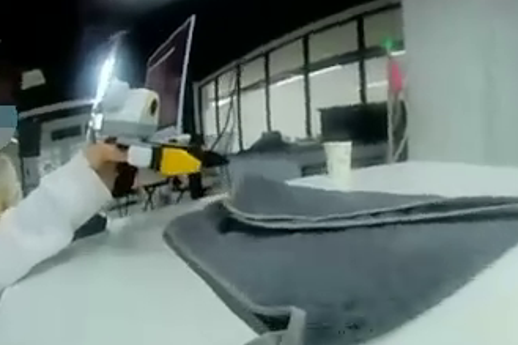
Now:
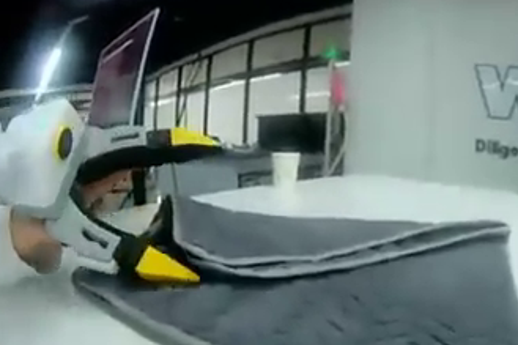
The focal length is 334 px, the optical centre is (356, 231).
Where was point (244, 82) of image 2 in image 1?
[304, 77]
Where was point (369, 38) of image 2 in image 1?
[420, 25]
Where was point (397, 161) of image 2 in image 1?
[461, 147]
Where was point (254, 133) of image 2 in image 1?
[317, 125]
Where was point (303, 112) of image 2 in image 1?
[364, 103]
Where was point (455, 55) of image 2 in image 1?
[509, 36]
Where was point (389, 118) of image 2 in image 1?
[450, 104]
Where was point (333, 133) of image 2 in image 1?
[394, 121]
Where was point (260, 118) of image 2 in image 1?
[322, 111]
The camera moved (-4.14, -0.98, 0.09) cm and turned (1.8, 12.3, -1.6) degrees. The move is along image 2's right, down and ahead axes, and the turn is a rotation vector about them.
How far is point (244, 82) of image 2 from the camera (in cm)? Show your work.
Match in image 1: (304, 77)
Lens distortion: too large to triangulate
Depth by eye ~ 411.8 cm
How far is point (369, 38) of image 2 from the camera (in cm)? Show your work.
Match in image 1: (420, 25)
Lens distortion: too large to triangulate
Depth by eye ~ 259.6 cm
